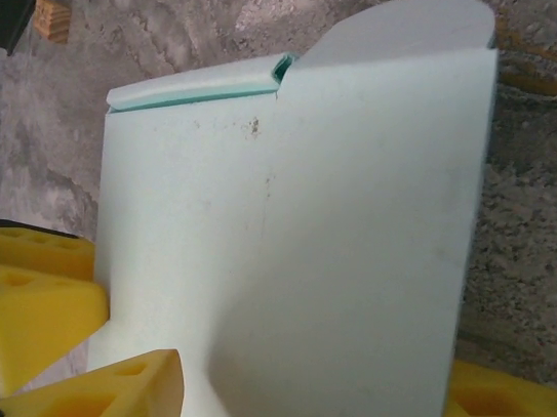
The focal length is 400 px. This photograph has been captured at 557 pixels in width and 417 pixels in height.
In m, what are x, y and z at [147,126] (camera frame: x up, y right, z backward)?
(0.026, -0.042, -0.127)

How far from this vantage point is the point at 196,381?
0.103m

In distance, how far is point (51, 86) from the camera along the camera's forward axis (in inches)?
14.62

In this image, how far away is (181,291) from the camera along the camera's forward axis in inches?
4.30

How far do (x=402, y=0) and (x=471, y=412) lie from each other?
0.322ft

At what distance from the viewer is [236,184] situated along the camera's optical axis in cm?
9.0

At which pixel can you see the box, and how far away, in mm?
(295, 224), 76 mm

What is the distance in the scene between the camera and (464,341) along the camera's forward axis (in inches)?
3.68

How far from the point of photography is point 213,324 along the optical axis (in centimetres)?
9.7

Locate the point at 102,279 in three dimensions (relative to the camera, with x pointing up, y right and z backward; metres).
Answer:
(-0.027, -0.068, -0.153)

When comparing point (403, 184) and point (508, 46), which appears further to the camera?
point (508, 46)

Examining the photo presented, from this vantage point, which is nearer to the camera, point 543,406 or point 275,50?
point 543,406

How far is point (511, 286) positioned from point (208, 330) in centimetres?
7.0

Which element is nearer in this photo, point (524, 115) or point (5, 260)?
point (524, 115)

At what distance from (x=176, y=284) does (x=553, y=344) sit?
90 mm

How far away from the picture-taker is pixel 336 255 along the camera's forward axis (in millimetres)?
69

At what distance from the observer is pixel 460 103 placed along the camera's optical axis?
57 millimetres

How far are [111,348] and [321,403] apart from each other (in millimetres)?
103
